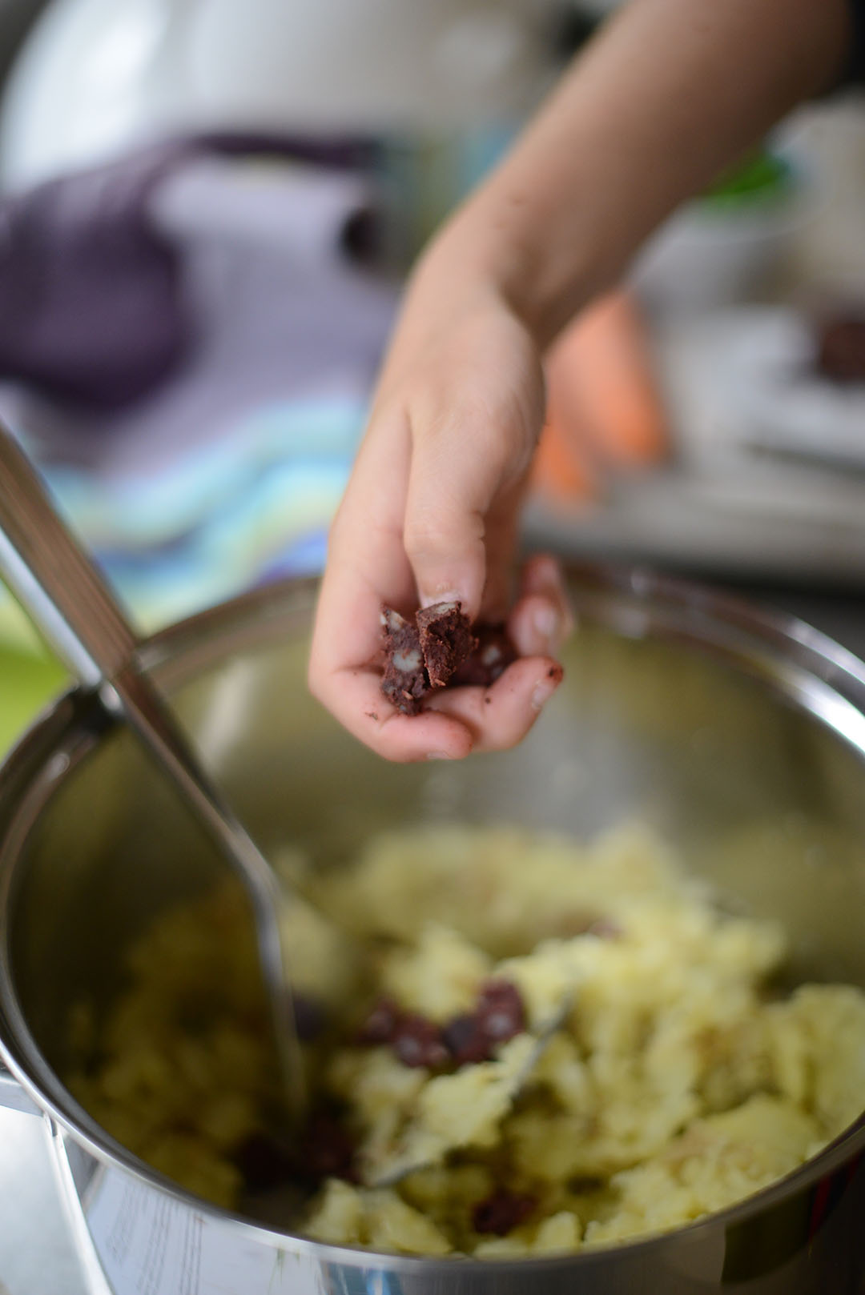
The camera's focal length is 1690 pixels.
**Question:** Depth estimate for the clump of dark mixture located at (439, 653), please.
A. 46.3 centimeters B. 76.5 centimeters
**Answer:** A

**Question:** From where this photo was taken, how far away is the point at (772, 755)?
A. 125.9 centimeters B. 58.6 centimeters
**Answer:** B

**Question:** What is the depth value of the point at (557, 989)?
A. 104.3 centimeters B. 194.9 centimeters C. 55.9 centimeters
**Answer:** C

